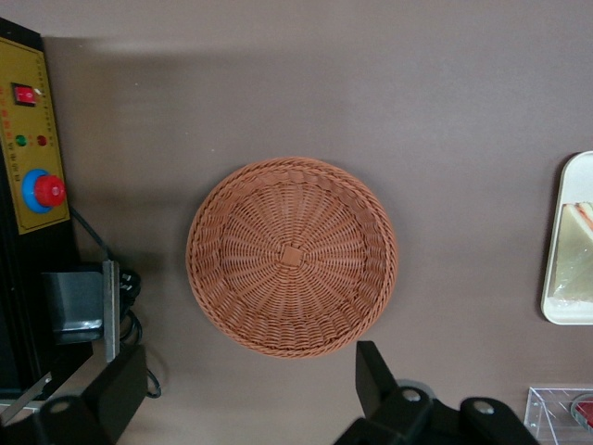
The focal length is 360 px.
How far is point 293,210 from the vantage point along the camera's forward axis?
0.521 m

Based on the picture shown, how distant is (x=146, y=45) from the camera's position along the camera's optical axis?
49.0 cm

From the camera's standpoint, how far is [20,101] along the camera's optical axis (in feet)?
1.460

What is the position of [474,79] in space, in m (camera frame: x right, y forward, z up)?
(0.240, 0.488, 0.202)

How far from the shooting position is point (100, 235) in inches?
21.79

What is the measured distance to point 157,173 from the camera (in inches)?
20.85

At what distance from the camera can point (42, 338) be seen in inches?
19.18

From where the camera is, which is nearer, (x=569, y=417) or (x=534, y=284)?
(x=534, y=284)

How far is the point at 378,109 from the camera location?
500 mm

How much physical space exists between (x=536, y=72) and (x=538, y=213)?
197mm

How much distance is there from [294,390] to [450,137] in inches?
18.60

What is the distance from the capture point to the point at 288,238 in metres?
0.532

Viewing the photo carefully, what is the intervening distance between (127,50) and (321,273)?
41.7 centimetres

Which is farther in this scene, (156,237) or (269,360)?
(269,360)

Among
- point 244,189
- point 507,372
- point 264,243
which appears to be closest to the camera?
point 244,189

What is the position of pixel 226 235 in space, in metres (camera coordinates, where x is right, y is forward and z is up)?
(-0.107, 0.532, -0.012)

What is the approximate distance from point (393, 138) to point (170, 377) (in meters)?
0.530

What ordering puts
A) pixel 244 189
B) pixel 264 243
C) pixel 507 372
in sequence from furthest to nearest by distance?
1. pixel 507 372
2. pixel 264 243
3. pixel 244 189

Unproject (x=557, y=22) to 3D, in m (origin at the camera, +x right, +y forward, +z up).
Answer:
(0.338, 0.470, 0.268)

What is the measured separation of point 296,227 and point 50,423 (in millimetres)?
441

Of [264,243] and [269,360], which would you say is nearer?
[264,243]

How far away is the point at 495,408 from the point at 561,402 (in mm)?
679

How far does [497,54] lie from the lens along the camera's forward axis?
1.574 ft
